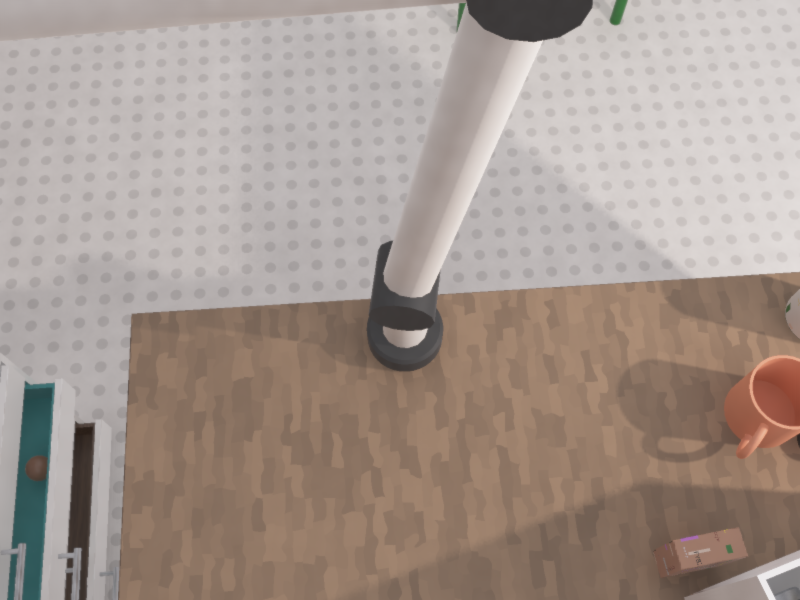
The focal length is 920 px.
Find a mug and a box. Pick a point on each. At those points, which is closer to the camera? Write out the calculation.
Mug: pixel (772, 400), depth: about 107.5 cm
Box: pixel (700, 552), depth: about 93.3 cm
Comparison: 93.3 < 107.5
Answer: box
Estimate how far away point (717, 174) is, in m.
2.099
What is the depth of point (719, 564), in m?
0.972
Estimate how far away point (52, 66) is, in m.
2.212
